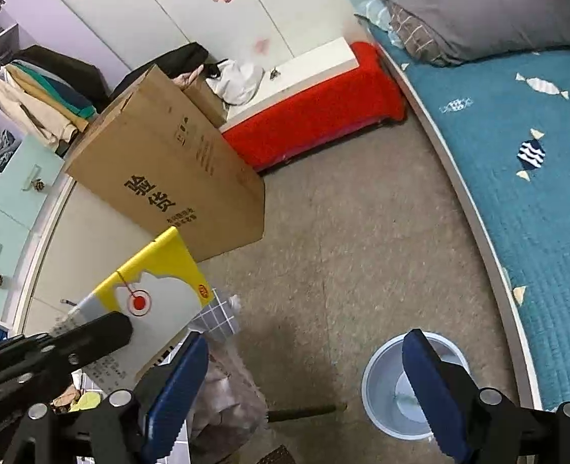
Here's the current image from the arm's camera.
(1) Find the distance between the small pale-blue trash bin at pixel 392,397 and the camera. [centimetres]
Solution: It's roughly 75.3 cm from the lens.
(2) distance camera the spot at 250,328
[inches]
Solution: Somewhere near 46.7 in.
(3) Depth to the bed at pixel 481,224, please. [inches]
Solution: The camera is 21.4 in from the bed at pixel 481,224.
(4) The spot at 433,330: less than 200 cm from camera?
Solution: Yep.
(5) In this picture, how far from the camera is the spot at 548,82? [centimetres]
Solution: That's 56.7 cm.
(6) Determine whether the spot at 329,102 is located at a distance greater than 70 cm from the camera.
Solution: Yep.
